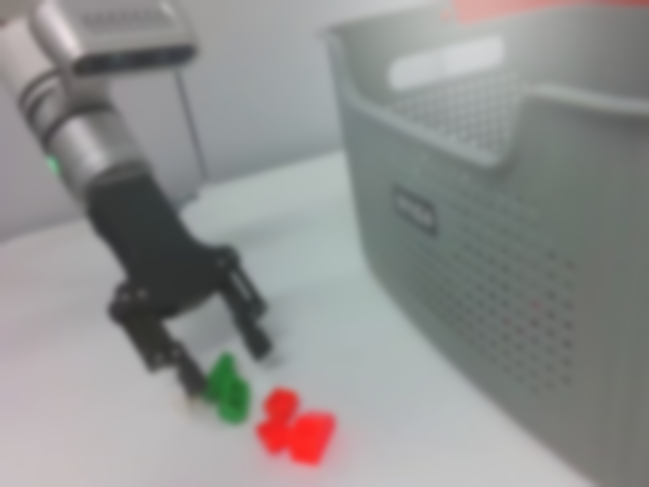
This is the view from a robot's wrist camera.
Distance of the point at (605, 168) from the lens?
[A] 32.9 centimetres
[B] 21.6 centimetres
[B]
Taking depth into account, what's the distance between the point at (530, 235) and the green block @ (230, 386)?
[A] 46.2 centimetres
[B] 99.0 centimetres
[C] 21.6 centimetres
[C]
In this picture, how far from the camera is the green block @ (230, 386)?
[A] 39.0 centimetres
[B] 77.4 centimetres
[A]
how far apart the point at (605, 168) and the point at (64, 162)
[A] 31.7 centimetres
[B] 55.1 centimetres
[A]
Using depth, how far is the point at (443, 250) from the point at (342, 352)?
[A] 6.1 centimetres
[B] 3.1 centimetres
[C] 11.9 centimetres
[C]
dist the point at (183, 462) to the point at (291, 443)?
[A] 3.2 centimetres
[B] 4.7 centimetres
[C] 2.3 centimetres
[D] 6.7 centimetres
[D]
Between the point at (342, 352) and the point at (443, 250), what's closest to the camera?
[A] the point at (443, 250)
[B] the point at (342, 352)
[A]
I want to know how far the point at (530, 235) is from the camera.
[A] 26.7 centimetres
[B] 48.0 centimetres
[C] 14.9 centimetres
[A]
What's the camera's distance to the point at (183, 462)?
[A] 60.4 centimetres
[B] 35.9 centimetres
[B]
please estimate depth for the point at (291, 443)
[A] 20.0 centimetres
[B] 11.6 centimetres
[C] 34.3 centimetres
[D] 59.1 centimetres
[C]
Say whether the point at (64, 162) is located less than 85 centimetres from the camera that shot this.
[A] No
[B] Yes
[B]
